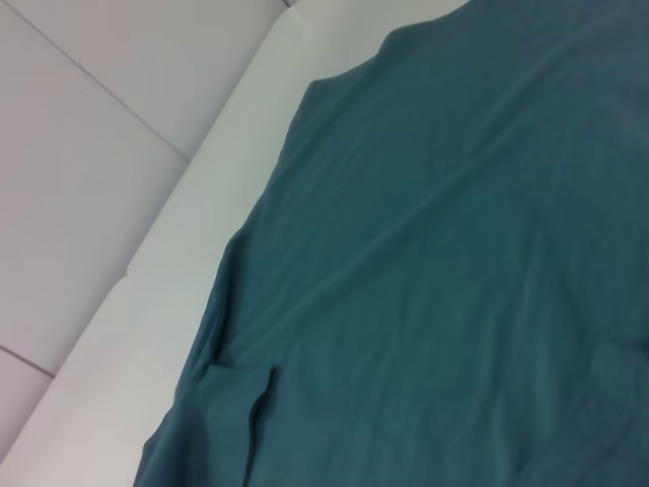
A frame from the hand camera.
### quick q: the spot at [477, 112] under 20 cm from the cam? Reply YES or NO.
NO

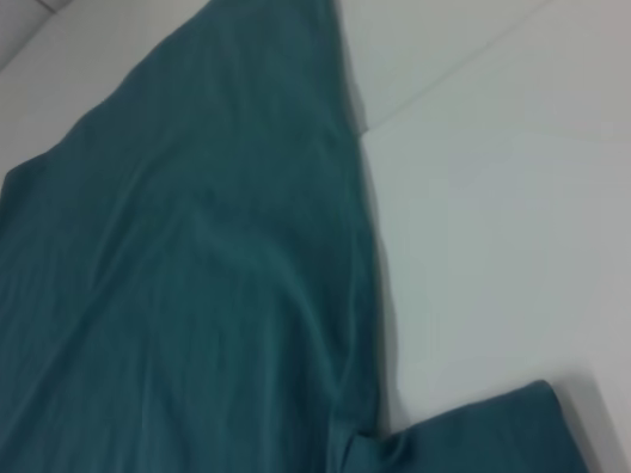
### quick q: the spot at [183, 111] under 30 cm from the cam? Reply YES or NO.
NO

